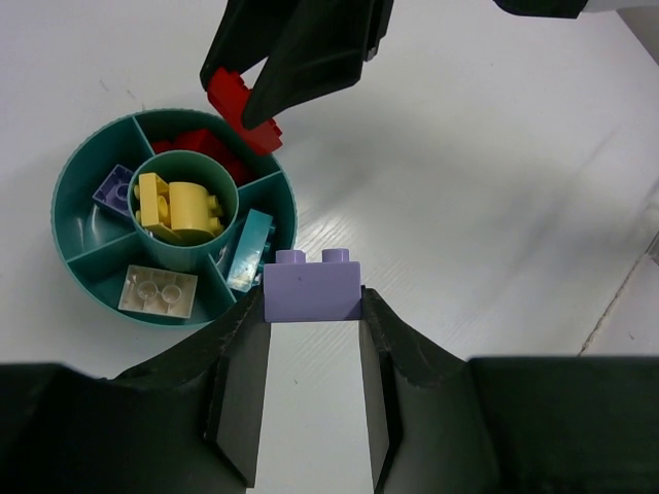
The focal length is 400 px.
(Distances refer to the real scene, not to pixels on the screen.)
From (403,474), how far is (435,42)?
0.544m

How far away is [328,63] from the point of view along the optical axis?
0.777ft

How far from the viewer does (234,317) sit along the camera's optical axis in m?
0.112

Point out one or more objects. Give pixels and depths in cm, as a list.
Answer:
- lilac brick [312,291]: 13.1 cm
- teal bar [250,248]: 30.0 cm

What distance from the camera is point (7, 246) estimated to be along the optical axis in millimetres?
299

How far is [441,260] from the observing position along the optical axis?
0.427m

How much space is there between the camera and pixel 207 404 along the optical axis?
0.071m

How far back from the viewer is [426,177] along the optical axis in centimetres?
44.9

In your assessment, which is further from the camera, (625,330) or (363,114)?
(625,330)

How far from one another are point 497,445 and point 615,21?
34.97 inches

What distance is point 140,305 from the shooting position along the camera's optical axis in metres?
0.276

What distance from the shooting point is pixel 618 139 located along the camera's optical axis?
1.921 ft

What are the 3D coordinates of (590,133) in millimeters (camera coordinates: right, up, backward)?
(366, 163, -568)

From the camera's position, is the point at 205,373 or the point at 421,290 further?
the point at 421,290

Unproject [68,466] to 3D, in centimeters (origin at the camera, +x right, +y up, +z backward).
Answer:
(-2.7, -2.2, -4.0)

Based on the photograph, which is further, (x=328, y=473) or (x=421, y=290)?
(x=421, y=290)

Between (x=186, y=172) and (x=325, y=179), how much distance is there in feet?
0.554

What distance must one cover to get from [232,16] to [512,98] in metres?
0.434
